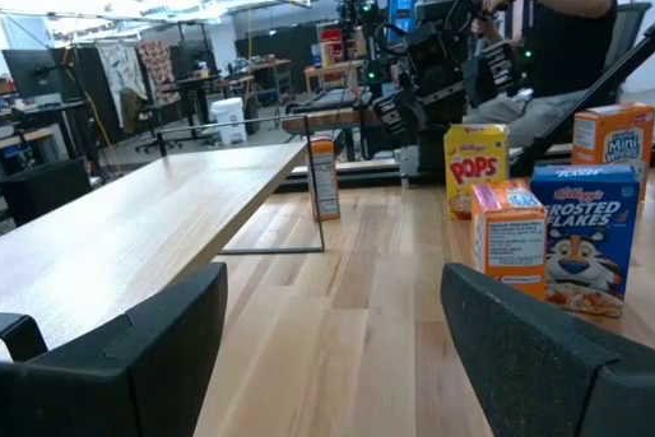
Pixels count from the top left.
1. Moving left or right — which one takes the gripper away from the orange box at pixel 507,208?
left
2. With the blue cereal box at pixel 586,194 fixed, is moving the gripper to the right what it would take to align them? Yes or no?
yes
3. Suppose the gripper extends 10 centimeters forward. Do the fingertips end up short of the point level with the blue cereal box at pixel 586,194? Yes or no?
yes
